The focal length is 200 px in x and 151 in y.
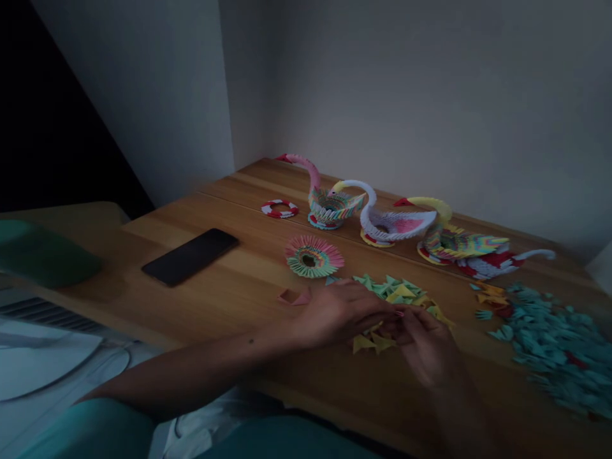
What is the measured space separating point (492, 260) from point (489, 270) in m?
0.041

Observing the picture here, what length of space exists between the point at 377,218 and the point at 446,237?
0.632 ft

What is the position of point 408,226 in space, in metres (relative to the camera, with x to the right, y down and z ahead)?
(0.257, -0.008, 0.493)

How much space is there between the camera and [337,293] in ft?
0.787

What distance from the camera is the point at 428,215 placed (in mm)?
442

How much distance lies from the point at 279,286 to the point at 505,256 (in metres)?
0.505

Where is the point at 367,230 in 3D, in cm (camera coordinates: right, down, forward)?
(14.9, 0.2, 48.0)

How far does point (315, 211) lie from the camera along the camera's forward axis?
489mm

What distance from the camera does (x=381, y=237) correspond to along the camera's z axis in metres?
0.474

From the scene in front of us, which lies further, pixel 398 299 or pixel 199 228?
pixel 199 228

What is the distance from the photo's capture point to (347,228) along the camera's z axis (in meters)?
0.557

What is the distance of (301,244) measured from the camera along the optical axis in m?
0.422

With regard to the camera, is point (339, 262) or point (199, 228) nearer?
point (339, 262)

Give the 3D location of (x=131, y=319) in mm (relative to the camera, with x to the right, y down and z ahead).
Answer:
(-266, 181, 314)

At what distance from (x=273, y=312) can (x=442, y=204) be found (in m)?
0.424

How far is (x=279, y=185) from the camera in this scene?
722mm

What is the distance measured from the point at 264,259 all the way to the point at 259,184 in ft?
1.329

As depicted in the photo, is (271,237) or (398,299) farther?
(271,237)

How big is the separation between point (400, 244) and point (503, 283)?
0.266 m

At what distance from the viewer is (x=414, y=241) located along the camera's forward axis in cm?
55.5

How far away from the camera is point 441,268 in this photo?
1.665ft
